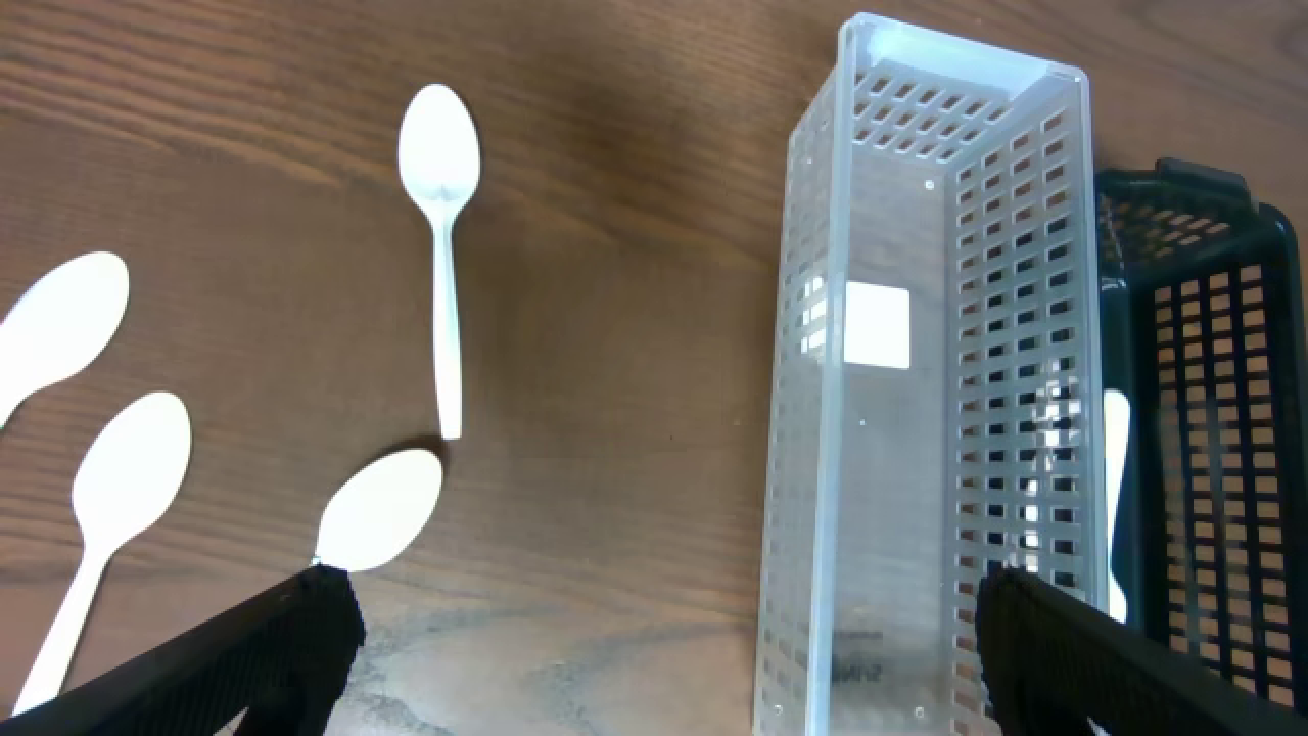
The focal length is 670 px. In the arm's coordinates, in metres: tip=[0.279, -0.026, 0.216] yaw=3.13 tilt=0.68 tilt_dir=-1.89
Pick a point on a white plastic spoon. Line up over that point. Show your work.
White plastic spoon: at (62, 319)
Spot straight below the gripper: (539, 526)
Gap right in the image ≈ -0.205 m
Gap up in the image ≈ 0.085 m
Image right, in the arm's axes = (cos(yaw), sin(yaw)) = (cos(3.13), sin(3.13)) = (-1.000, 0.012)
Image up, in the arm's axes = (-sin(yaw), cos(yaw)) = (-0.012, -1.000)
Move = gap right × image right + gap up × image up = -0.205 × (-1.000, 0.012) + 0.085 × (-0.012, -1.000) = (0.204, -0.087) m
New position = tip + move = (0.279, -0.026) + (0.204, -0.087) = (0.483, -0.113) m
Length of the move = √(0.204² + (-0.087)²) = 0.222 m
Lined up before the move (within 0.02 m)? 0.222 ≥ 0.02, so no
